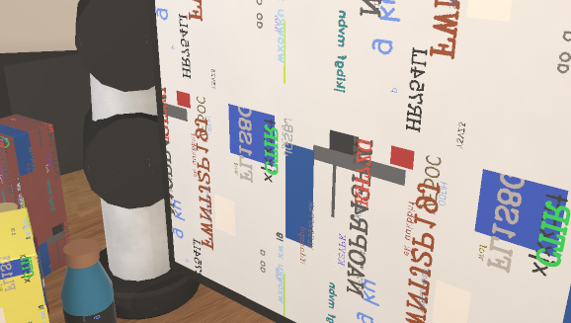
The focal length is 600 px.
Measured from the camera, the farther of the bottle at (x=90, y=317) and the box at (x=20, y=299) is the bottle.
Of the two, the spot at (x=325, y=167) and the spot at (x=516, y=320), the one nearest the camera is the spot at (x=516, y=320).
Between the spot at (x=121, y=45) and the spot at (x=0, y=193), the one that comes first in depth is the spot at (x=121, y=45).
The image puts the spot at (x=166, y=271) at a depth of 69.2 centimetres.
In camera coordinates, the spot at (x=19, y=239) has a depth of 48.0 centimetres.
